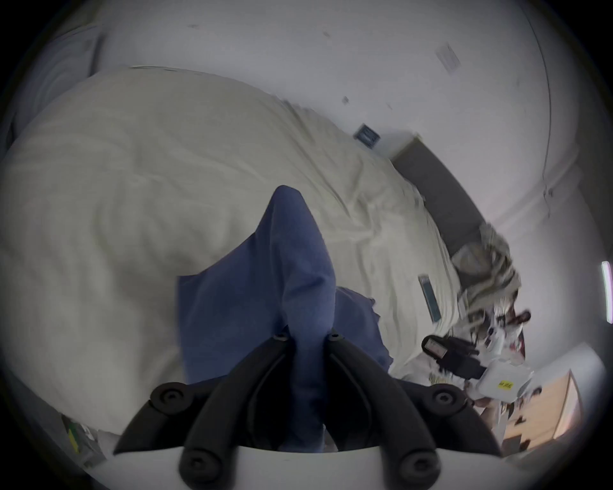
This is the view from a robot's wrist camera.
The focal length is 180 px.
Estimate how far the spot at pixel (375, 246) lies from the spot at pixel (185, 205) in the physical scene. Measure in inches. 16.2 inches
Does the camera see the spot at pixel (446, 197) from a shorter distance than the spot at pixel (352, 368)? Return a boolean. false
Which sits in front relative to the camera, the spot at pixel (375, 246) or the spot at pixel (354, 184)? the spot at pixel (375, 246)
How far away from the viewer does the spot at pixel (402, 250) sit? Measure in inches. 20.4 inches
